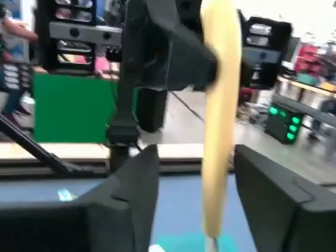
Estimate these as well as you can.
Where do I need to move, side to side and up and down, to be pointing at the cream utensil at (221,112) in metres? Format: JSON Use signs: + is right and up. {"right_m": 0.011, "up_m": 0.022}
